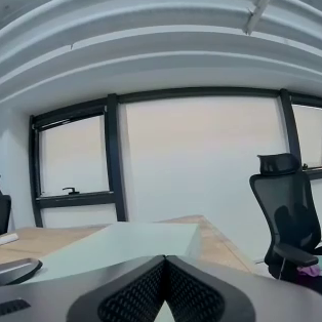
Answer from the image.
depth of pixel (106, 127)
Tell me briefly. Depth: 4.3 ft.
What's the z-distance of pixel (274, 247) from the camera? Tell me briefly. Depth: 1.8 ft.
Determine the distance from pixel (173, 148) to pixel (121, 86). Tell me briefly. 2.2 ft or so.
